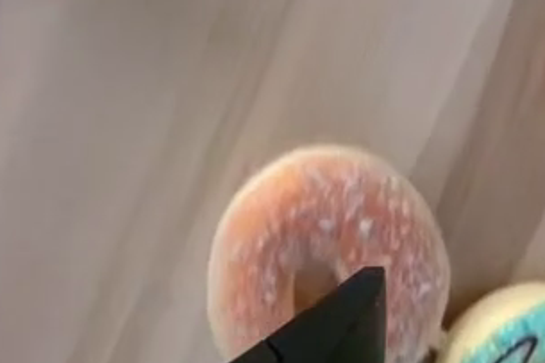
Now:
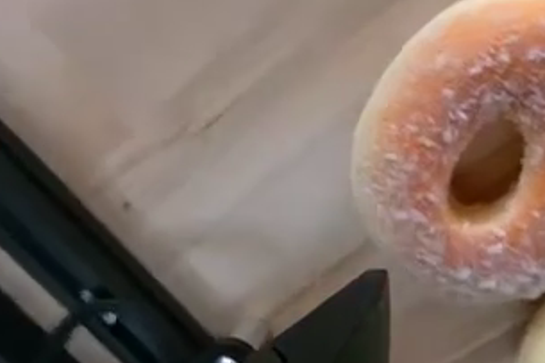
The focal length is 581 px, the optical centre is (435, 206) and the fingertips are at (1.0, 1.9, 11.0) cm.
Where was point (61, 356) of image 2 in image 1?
out of view
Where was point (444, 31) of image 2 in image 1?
[228, 228]
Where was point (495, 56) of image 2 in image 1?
[269, 227]
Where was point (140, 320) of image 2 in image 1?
out of view
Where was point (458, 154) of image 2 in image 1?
[289, 304]
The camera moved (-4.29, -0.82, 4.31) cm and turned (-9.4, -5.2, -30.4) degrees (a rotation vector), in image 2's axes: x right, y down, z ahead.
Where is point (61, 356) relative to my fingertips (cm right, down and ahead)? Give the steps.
Same point in image 1: out of view, so can't triangulate
Depth by eye ≈ 23.1 cm
Right of the camera ≈ -15.1 cm
Down from the camera ≈ 6.1 cm
Offset = (right, down, depth) - fingertips = (-15.1, 6.1, 23.1) - (1.0, 1.9, 11.0) = (-16.1, 4.2, 12.1) cm
Between the fingers? no
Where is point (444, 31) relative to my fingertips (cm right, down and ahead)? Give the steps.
Same point in image 1: (228, 228)
Lens distortion: small
With the camera's turn undone = (228, 228) rotated by (9.4, 5.2, 30.4) degrees = (322, 43)
Disparity in x = 322 - 444 = -122 px
Pixels from centre = 322 - 435 = -113 px
Depth = (focal length × move right - pixels from centre × move ahead) / disparity = (581 × (-4.29) - (-113) × 4.31) / (-122) = (-2492.49 - (-487.03)) / (-122) = -2005.46 / (-122) = 16.4 cm
Right of the camera = (x - centre x) × depth / focal length = (444 - 435) × 16.4 / 581 = 0.3 cm
Down from the camera = (y - centre y) × depth / focal length = (31 - 206) × 16.4 / 581 = -4.9 cm
Offset = (right, down, depth) - fingertips = (0.3, -4.9, 16.4) - (1.0, 1.9, 11.0) = (-0.7, -6.8, 5.4) cm
Between the fingers? no
